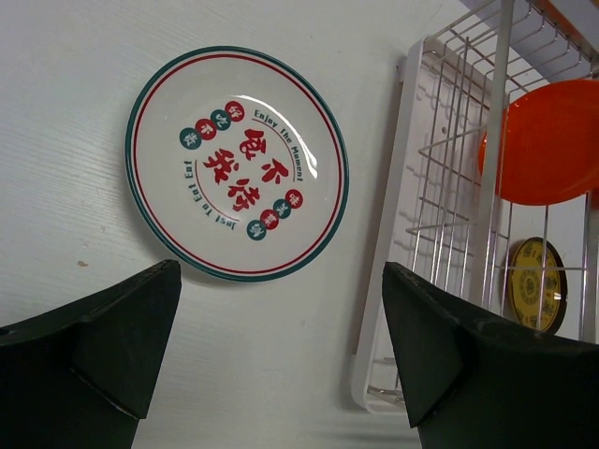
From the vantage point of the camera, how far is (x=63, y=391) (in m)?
0.075

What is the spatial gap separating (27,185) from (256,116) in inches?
7.38

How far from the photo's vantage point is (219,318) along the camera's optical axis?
320 millimetres

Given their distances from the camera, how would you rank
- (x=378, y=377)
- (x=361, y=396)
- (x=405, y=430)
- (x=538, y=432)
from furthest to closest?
(x=405, y=430), (x=378, y=377), (x=361, y=396), (x=538, y=432)

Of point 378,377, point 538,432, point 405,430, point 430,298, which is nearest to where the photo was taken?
point 538,432

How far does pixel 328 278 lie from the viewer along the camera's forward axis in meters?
0.378

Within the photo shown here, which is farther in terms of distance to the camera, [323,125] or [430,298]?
[323,125]

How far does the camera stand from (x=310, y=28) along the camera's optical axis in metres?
0.394

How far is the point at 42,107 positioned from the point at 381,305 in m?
0.337

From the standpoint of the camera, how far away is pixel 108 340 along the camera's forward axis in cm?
9.3

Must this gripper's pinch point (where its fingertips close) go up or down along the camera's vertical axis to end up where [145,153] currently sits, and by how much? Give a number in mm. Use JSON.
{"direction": "up", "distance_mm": 73}

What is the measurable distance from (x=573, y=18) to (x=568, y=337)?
488 millimetres

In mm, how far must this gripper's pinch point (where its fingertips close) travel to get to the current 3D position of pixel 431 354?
71

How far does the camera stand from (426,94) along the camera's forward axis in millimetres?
455

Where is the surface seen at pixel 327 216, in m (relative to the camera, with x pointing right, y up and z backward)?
(0.033, 0.011, -0.351)

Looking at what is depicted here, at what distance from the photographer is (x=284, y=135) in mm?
346

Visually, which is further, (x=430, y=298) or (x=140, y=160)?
(x=140, y=160)

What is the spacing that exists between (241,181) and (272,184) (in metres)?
0.031

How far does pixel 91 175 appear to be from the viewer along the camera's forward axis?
28.0 centimetres

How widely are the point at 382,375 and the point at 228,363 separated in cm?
16.6

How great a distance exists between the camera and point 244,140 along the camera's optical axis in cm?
32.7

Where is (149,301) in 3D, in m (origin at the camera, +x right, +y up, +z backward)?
(-0.046, -0.024, -0.118)

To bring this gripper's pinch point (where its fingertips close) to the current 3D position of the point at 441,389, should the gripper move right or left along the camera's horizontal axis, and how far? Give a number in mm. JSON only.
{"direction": "right", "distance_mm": 41}

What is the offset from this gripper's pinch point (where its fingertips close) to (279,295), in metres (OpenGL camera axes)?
(-0.007, -0.047, -0.200)

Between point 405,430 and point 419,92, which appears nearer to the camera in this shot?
point 405,430

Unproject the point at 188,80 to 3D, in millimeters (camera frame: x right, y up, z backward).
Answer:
(-84, 119, -296)

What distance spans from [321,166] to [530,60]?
1.682ft
